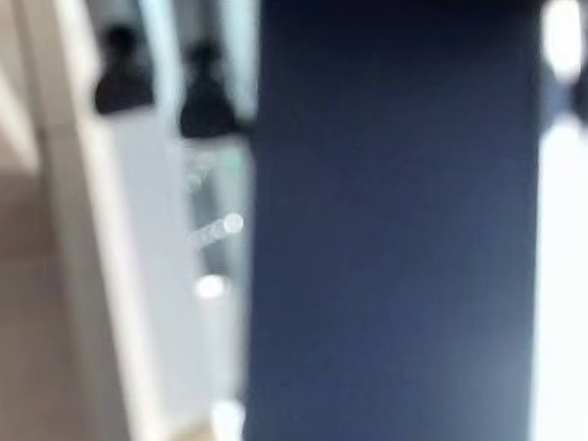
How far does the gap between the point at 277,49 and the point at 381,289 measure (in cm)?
4.8

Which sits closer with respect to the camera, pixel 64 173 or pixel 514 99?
pixel 514 99

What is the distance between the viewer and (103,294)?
0.180m

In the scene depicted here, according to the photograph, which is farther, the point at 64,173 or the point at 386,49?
the point at 64,173

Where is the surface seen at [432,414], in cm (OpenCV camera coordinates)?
(2.6, 3.8, 9.2)

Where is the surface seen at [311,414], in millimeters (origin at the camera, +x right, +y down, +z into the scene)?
(3, 39, 91)

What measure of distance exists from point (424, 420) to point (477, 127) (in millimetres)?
56

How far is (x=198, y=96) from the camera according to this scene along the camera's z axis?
9.6cm

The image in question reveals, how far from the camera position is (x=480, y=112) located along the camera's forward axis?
86 mm

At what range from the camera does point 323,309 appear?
92mm

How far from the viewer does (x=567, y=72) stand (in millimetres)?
98

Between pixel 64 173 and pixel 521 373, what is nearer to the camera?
pixel 521 373

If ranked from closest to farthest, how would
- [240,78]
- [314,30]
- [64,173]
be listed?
1. [314,30]
2. [240,78]
3. [64,173]

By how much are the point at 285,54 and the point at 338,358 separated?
5.7 centimetres

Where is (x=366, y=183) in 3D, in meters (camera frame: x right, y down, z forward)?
(0.014, -0.007, 0.091)

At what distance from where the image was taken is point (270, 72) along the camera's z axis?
75 millimetres

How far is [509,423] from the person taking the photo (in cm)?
9.2

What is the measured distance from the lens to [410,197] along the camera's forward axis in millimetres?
92

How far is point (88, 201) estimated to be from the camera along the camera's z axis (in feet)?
0.631

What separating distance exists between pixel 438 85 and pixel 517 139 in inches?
0.79

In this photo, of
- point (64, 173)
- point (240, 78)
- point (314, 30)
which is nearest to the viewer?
point (314, 30)

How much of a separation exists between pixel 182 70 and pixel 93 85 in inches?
0.74

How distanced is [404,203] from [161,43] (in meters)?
0.064
